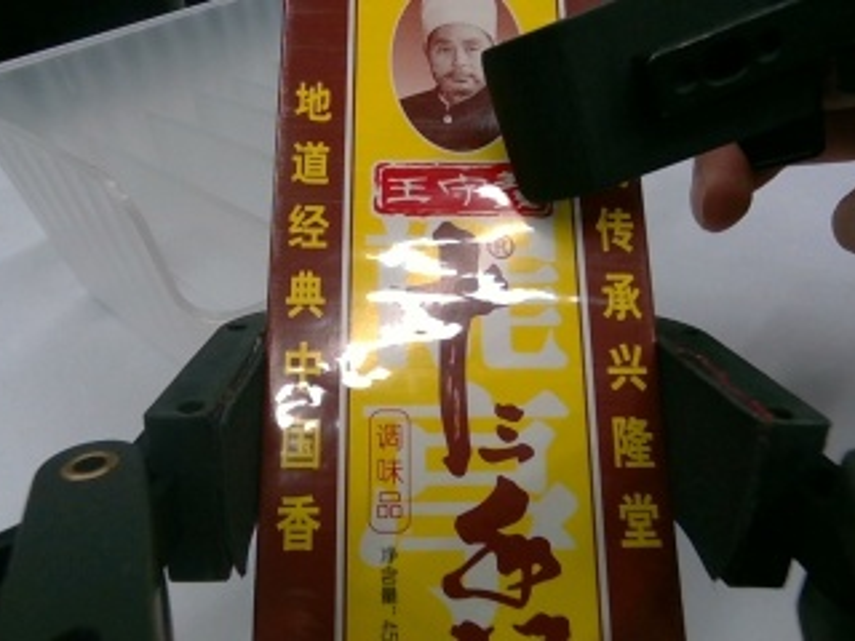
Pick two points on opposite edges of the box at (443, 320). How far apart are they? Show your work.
Actual size ≈ 5.2 cm
Edge pixels: (271, 320), (653, 320)
Size in the image = 653 − 271 = 382 px
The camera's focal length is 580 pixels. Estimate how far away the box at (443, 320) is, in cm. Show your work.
Depth = focal length × actual size / size in the image = 580 × 5.2 / 382 = 7.9 cm
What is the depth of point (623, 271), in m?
0.081
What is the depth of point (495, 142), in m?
0.085
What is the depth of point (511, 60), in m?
0.077
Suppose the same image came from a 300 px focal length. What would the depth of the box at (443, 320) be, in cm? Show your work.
Depth = focal length × actual size / size in the image = 300 × 5.2 / 382 = 4.1 cm
